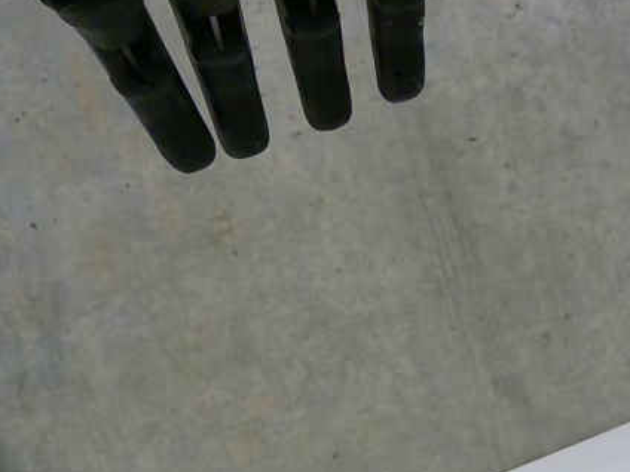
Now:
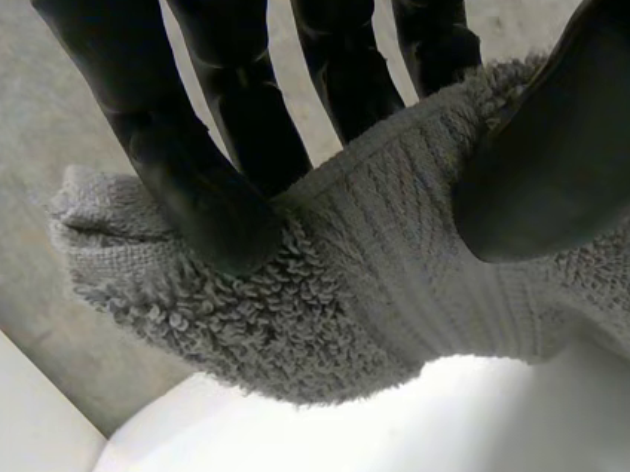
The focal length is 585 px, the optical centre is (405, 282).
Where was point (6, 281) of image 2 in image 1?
[35, 470]
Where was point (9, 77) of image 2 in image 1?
[114, 295]
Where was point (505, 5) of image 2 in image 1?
[555, 325]
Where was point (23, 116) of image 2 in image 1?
[112, 329]
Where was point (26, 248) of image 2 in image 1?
[66, 444]
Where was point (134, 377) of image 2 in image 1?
out of view
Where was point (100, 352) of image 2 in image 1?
out of view
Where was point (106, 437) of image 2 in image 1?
out of view
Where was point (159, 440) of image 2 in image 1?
out of view
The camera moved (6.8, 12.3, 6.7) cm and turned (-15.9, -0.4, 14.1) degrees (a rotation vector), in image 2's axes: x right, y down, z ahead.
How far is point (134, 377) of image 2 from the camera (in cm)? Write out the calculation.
In image 1: out of view, so can't triangulate
Estimated depth ≈ 69.2 cm
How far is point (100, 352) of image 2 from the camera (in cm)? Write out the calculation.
In image 1: out of view, so can't triangulate
Estimated depth ≈ 67.6 cm
